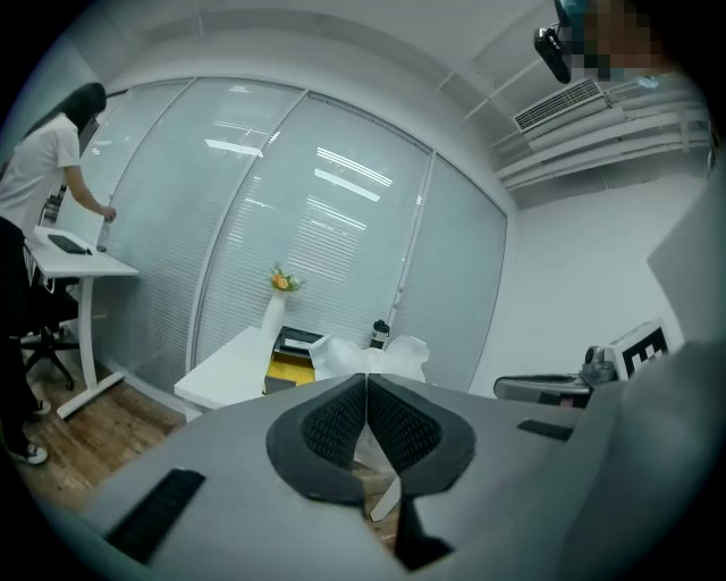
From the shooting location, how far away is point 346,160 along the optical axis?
3.100 ft

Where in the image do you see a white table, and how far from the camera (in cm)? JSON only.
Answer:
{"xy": [226, 371], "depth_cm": 36.1}

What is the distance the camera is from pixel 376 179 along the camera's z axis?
101.4 cm

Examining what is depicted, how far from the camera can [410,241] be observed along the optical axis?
110.2 cm

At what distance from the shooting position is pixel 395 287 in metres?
1.077

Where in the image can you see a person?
[34,192]

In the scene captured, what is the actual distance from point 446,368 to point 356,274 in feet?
3.480

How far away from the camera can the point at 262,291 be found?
0.827m

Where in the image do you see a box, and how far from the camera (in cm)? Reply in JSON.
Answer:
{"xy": [292, 364], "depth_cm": 53.4}

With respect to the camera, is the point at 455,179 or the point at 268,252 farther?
the point at 455,179

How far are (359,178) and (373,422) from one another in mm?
1188

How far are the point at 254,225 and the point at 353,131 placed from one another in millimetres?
941

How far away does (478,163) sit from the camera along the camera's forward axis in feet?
4.469

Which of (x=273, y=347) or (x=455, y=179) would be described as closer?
(x=273, y=347)

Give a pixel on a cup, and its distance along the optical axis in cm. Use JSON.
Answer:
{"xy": [378, 335], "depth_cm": 93.1}

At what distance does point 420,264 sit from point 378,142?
3.120ft

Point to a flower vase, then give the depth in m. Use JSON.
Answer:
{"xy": [277, 311], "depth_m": 0.732}

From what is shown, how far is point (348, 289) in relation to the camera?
0.982 metres

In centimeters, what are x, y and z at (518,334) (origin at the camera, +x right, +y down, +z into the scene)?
(140.9, 40.6, 122.3)

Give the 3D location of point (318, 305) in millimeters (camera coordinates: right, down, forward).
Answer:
(-257, 89, 927)

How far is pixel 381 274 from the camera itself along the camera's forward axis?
104.5cm

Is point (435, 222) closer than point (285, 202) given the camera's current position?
No
